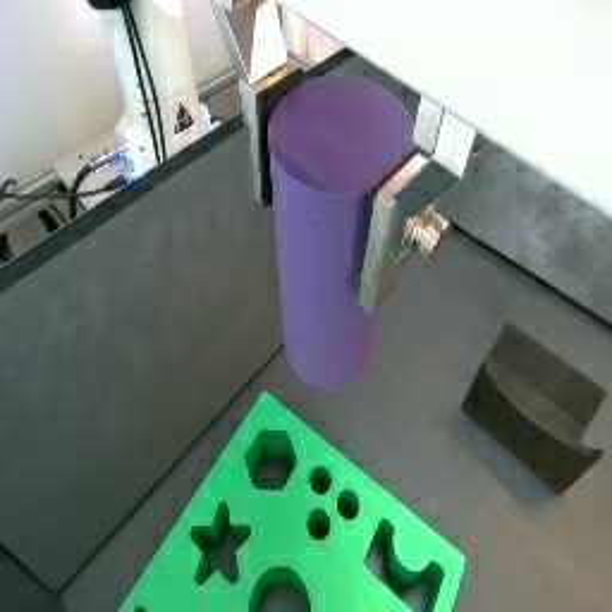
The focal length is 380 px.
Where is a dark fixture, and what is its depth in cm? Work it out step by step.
Location: (539, 402)
Edge pixels: (504, 445), (570, 369)
Apparent span = √((570 − 504)² + (445 − 369)²) = 101 px
True span ≈ 11.1 cm
Distance from the camera = focal length × true span ÷ apparent span = 380 × 11.1 ÷ 101 = 41.8 cm
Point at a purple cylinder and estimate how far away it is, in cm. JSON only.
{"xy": [323, 240], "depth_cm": 12.8}
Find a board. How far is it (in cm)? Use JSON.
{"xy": [259, 419], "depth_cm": 39.9}
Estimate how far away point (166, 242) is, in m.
0.421
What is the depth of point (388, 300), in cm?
54.5
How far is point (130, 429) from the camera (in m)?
0.398
